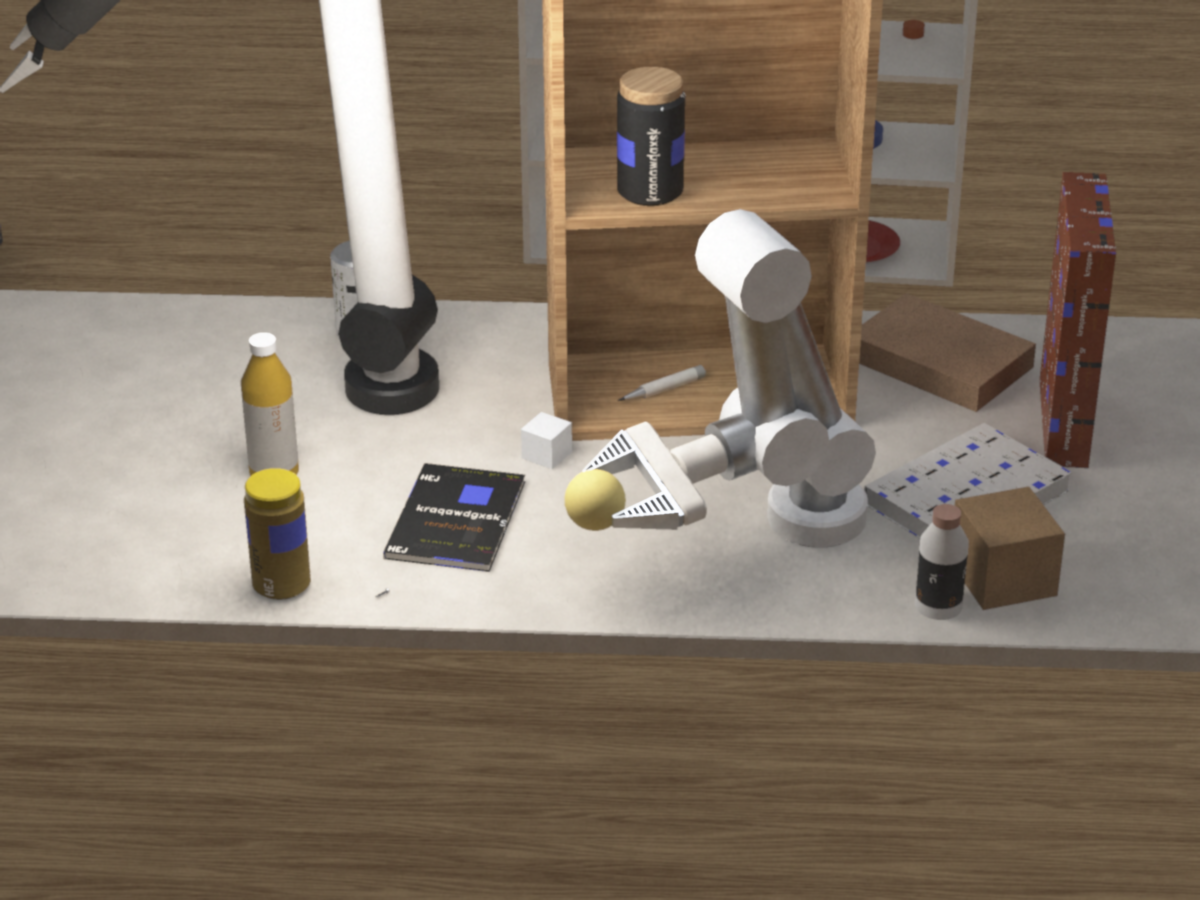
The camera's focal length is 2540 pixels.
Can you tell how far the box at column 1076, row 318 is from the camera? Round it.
291 cm
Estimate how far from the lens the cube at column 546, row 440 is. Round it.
300 cm
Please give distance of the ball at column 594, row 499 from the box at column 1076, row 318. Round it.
62 cm
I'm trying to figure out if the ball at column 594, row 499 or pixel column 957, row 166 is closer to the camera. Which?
the ball at column 594, row 499
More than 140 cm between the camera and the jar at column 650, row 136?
yes
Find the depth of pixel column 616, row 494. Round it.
273 cm
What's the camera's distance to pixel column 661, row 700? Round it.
390 cm
